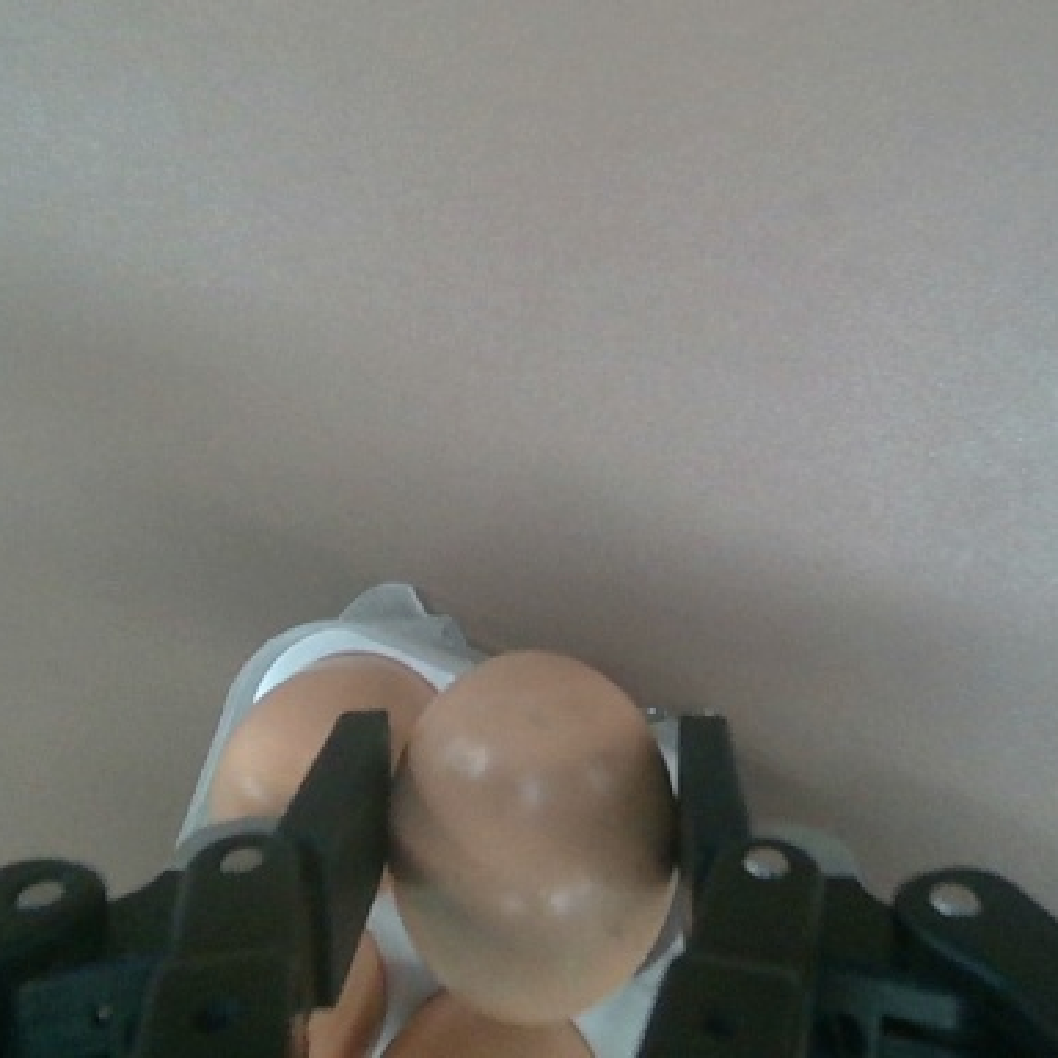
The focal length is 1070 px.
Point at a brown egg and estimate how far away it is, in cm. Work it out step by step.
Pixel: (268, 753)
Edges: (213, 780), (420, 678)
Size in pixels = √((420 - 213)² + (780 - 678)²) = 231 px
Real size ≈ 3.9 cm
Depth = focal length × real size / size in pixels = 1070 × 3.9 / 231 = 18.1 cm
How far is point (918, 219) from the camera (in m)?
0.22
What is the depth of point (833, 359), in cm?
22.4
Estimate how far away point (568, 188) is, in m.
0.24
